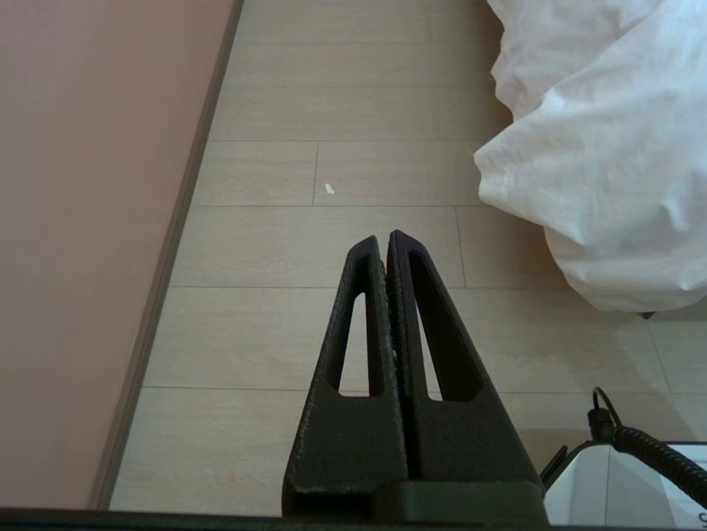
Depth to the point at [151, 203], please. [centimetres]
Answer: 84.6
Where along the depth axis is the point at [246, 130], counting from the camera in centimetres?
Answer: 113.5
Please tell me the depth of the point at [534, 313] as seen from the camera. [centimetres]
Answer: 85.2
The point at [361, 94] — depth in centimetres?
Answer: 121.2
